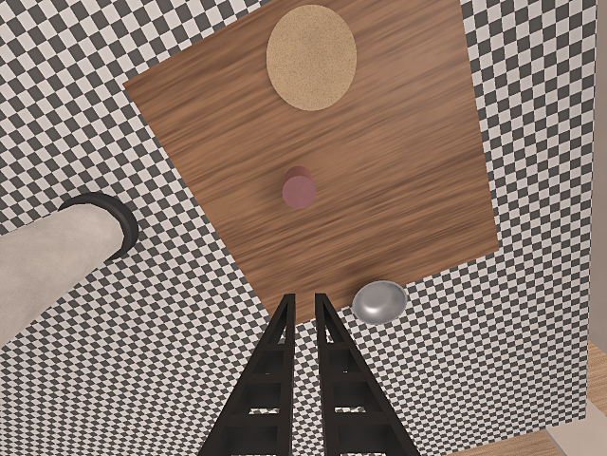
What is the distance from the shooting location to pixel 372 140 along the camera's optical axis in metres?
0.320

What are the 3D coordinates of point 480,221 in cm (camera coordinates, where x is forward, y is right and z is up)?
(36.8, 24.5, 0.9)

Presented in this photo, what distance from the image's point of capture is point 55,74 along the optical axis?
0.283m

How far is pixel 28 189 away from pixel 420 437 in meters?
0.803

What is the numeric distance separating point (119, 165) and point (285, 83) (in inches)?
8.78

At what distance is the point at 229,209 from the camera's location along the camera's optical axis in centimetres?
34.9

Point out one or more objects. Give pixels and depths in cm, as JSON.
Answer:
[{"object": "bowl", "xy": [379, 302], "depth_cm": 41.3}, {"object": "coaster", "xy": [311, 57], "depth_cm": 28.1}, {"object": "cylinder", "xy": [299, 187], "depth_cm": 28.2}]

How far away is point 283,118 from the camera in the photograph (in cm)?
30.7

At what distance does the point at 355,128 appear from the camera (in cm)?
31.4

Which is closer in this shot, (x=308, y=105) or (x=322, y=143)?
(x=308, y=105)

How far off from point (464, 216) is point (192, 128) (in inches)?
14.46

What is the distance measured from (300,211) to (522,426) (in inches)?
26.46

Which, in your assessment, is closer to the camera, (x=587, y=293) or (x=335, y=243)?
(x=335, y=243)

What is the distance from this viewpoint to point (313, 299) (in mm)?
412

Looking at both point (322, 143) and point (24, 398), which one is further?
point (24, 398)

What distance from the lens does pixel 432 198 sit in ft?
1.154

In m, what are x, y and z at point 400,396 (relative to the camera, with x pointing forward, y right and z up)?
(0.510, 0.186, -0.323)

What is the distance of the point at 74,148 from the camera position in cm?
31.3
